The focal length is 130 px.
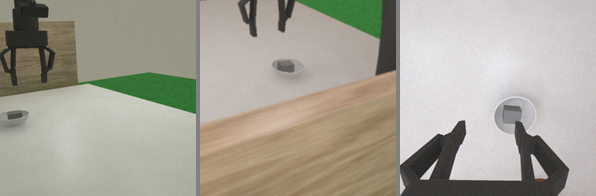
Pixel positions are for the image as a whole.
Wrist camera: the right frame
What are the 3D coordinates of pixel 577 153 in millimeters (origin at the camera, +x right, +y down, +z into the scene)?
(215, 150, 356)

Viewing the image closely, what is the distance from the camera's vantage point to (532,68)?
0.275 meters

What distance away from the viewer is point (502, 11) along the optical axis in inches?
9.39

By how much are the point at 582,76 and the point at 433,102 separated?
33.0cm

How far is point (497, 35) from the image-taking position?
0.251 metres

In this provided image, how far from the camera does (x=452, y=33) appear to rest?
24.8 cm

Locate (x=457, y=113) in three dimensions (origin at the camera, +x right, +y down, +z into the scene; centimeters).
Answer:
(-9.4, 3.5, 30.5)

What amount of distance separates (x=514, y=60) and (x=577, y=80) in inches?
5.73

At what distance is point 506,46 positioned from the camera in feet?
0.849

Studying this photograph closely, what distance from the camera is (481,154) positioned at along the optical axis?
1.142ft

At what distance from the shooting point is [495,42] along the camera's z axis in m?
0.256

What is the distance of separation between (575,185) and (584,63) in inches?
14.43

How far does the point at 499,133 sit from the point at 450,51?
0.213 metres

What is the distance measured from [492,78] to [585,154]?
12.83 inches

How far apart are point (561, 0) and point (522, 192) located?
0.294 metres

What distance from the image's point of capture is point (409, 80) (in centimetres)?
27.6

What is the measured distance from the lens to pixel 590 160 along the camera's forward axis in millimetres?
366

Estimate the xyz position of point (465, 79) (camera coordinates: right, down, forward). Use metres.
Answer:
(-0.069, -0.040, 0.278)
